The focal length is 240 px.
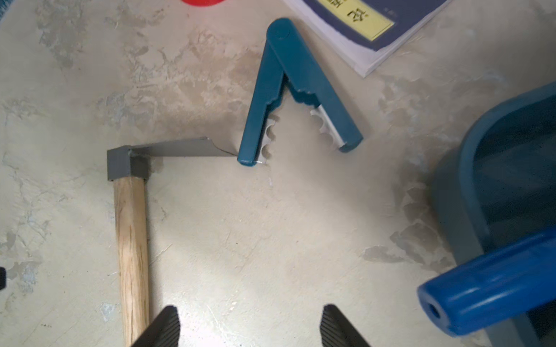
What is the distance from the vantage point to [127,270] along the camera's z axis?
219mm

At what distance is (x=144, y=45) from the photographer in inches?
11.58

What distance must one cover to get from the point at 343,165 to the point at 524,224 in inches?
6.04

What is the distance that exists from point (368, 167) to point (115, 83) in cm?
31.1

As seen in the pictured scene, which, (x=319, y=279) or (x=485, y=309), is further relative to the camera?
(x=319, y=279)

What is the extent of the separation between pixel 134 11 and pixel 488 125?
387mm

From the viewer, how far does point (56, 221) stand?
0.255 m

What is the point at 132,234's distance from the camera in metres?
0.225

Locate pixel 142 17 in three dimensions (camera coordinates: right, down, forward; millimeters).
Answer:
(-176, -189, 303)

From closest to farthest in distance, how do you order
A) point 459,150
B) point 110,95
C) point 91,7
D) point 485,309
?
point 485,309 < point 459,150 < point 110,95 < point 91,7

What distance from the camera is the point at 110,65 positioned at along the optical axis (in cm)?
29.2

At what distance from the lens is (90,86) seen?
0.945ft

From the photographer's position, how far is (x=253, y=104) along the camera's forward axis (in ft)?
0.818

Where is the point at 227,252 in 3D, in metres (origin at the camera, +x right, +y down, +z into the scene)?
(-0.053, 0.076, 0.242)

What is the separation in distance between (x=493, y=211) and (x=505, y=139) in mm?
59

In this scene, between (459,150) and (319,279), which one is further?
(319,279)

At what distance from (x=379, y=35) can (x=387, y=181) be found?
130 millimetres

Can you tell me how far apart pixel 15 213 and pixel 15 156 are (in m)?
0.070

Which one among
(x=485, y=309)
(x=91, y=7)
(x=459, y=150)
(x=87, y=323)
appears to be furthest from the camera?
(x=91, y=7)

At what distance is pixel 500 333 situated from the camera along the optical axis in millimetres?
180

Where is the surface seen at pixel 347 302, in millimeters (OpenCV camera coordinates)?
(63, 112, 229)

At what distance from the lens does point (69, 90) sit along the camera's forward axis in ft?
0.948

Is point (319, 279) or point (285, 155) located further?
point (285, 155)
